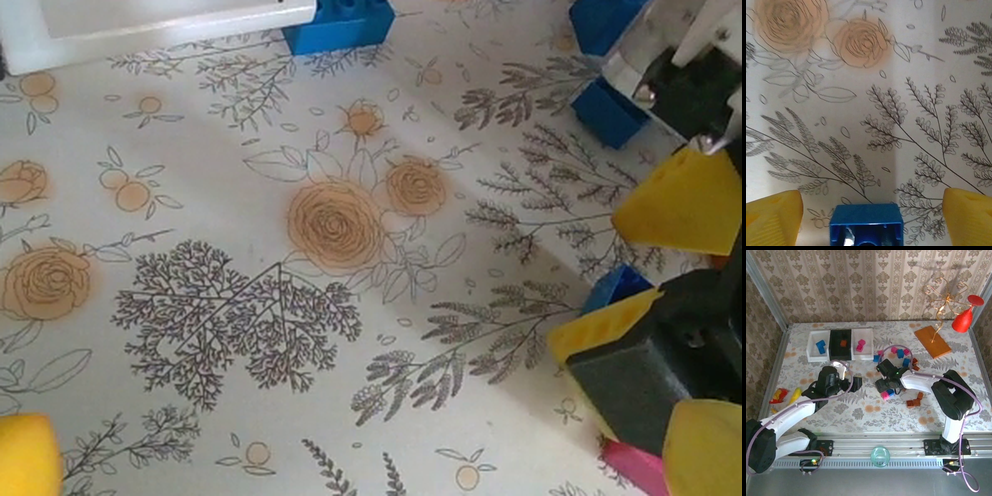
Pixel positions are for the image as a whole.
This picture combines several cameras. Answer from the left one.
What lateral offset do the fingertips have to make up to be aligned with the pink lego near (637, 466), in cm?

10.3 right

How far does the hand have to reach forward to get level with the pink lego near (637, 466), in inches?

3.9

